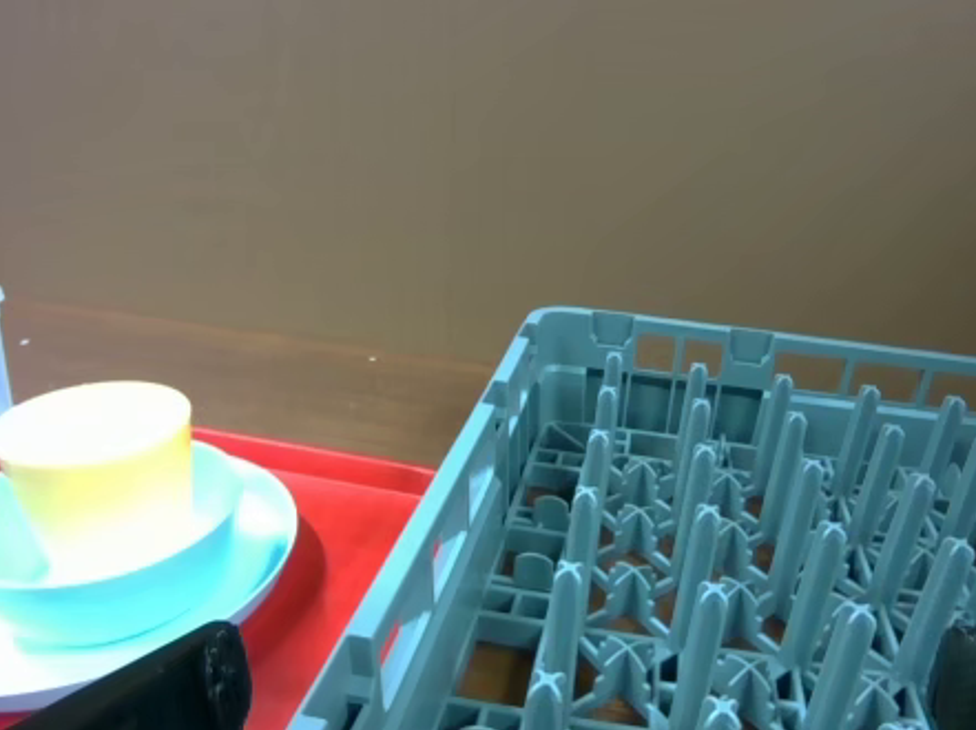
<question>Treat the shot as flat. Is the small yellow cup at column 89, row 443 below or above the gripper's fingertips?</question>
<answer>above</answer>
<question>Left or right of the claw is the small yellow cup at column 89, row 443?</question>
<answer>left</answer>
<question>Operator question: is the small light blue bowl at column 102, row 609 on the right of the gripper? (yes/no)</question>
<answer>no</answer>
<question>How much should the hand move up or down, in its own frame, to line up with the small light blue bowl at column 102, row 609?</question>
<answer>down: 13.2 centimetres</answer>
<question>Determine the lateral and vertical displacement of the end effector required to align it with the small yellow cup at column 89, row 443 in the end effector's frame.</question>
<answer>left: 21.8 centimetres, down: 7.5 centimetres</answer>
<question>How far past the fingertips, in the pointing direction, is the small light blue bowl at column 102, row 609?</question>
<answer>15.9 centimetres</answer>
